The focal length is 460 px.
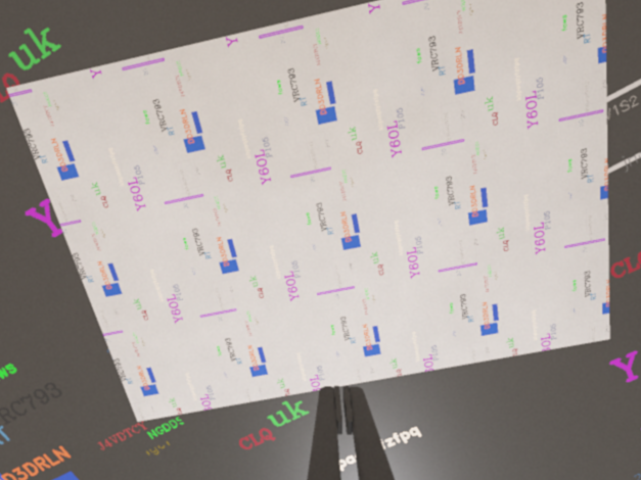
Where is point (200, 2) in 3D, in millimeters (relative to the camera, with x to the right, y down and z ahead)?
(-58, -115, 217)

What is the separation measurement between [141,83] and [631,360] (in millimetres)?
324

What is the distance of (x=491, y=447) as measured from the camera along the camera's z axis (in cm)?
30.5

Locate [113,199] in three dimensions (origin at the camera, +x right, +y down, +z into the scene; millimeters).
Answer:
(-113, -22, 246)

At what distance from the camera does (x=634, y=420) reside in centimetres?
30.1

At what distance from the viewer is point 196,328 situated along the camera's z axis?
27.2cm

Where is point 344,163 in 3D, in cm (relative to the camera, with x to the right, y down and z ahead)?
(1.2, -4.1, 24.3)

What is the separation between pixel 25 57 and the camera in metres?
0.222

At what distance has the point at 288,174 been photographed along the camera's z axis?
0.801 ft

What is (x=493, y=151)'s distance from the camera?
24.3 cm

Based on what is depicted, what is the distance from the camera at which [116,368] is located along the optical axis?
280 millimetres

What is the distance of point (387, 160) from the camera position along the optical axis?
0.243 meters

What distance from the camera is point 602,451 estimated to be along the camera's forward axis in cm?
30.8

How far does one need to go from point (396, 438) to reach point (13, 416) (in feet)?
0.813

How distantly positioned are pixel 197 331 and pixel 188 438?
8.0cm

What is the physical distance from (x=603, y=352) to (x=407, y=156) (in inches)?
6.83

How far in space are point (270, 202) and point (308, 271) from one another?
4.5cm
